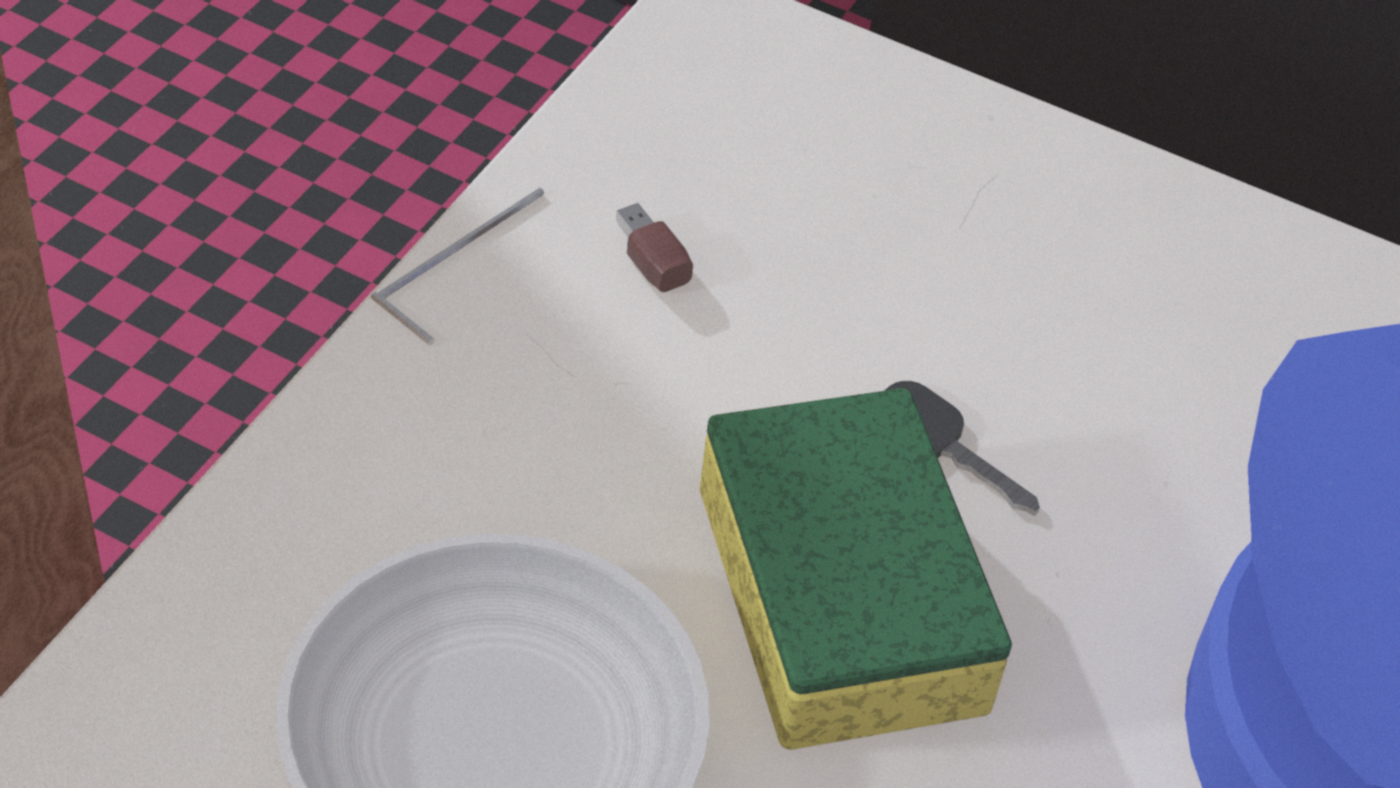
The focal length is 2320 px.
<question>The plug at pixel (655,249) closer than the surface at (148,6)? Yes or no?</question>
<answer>yes</answer>
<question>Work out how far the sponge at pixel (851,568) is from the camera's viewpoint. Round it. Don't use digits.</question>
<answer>sixty-two centimetres</answer>
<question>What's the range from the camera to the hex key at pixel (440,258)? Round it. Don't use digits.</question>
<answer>seventy-three centimetres</answer>
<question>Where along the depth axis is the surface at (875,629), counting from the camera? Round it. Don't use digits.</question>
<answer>sixty-one centimetres</answer>
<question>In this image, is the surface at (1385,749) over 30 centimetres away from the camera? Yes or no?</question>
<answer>yes</answer>
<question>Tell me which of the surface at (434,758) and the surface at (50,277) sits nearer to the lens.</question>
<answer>the surface at (434,758)</answer>
